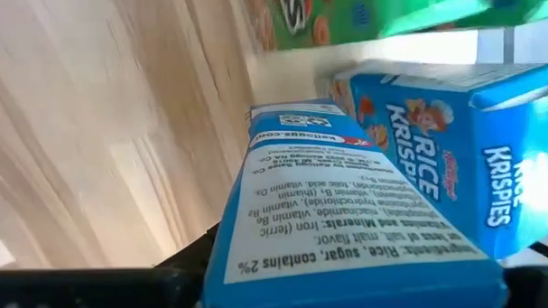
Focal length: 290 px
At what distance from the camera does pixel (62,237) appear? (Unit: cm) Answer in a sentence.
The camera is separated from pixel (62,237) by 21.7 cm.
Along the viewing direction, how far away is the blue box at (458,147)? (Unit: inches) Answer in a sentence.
The blue box at (458,147) is at a depth of 4.1 in.
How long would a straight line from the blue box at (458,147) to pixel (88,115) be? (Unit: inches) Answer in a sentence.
Pixel (88,115) lies at a distance from the blue box at (458,147) of about 8.6 in.
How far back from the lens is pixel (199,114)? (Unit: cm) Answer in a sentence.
Pixel (199,114) has a depth from the camera of 22.7 cm.
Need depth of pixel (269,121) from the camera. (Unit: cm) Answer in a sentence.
Relative to the camera, pixel (269,121) sits at a depth of 10.8 cm.
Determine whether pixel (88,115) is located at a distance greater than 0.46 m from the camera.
No
